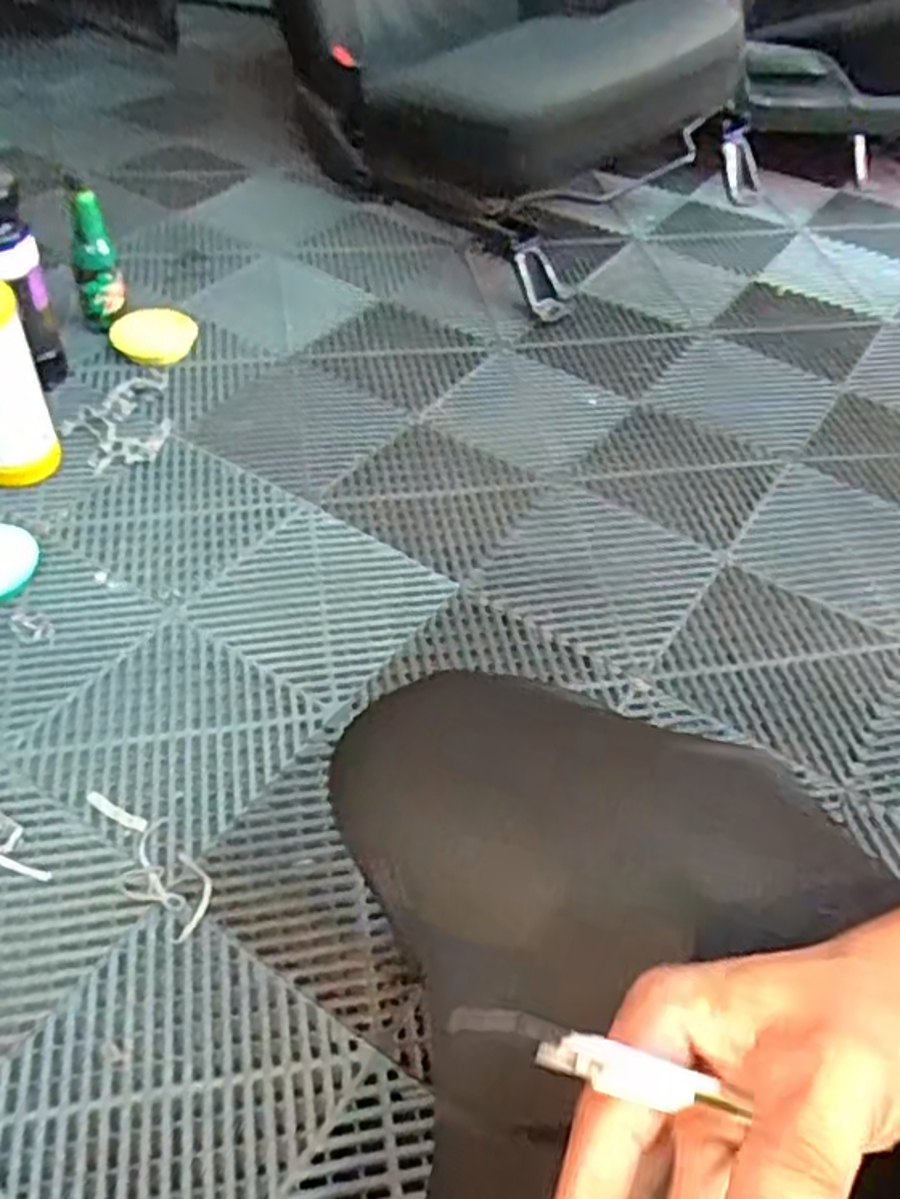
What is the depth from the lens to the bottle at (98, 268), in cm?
110.8
